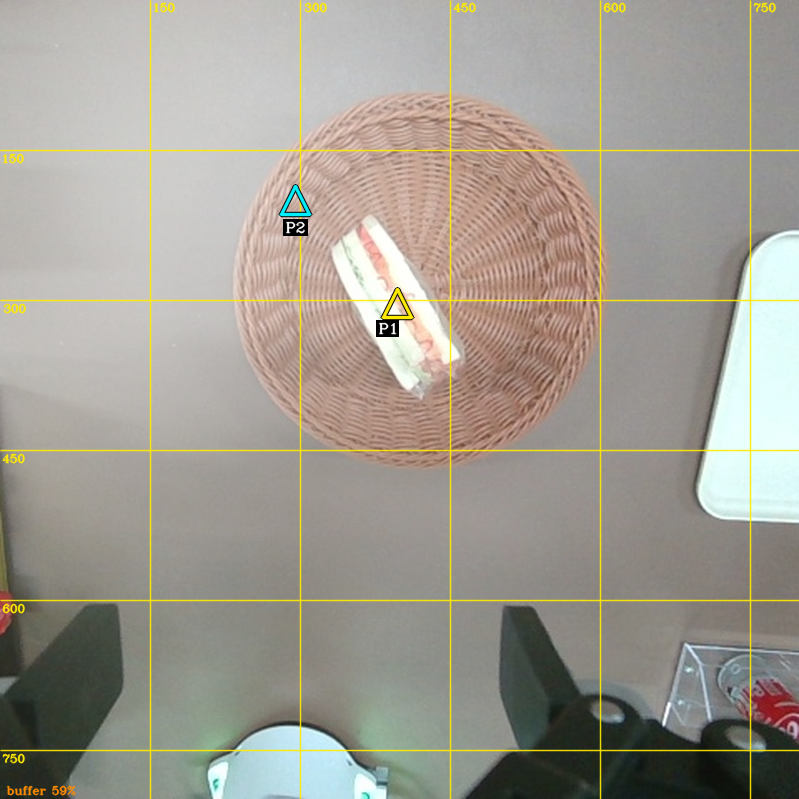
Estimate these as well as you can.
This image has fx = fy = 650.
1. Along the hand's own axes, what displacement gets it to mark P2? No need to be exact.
Left: 40 millimetres; up: 157 millimetres; forward: 383 millimetres.
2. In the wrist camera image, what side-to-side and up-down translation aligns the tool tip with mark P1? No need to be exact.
Right: 38 millimetres; up: 76 millimetres.
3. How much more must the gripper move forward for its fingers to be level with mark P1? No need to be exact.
330 millimetres.
